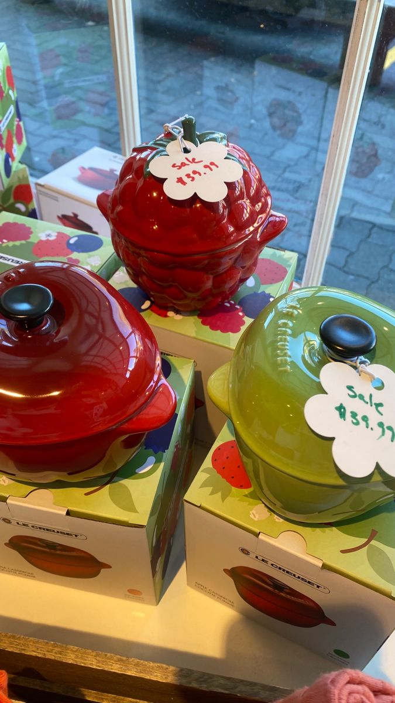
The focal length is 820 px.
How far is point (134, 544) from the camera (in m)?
0.50
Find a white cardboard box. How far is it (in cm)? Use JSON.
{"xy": [79, 190], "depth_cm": 73.1}
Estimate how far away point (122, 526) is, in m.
0.49
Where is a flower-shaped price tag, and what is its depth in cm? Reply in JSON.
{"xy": [196, 171], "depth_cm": 50.5}
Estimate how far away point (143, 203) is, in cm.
50.8
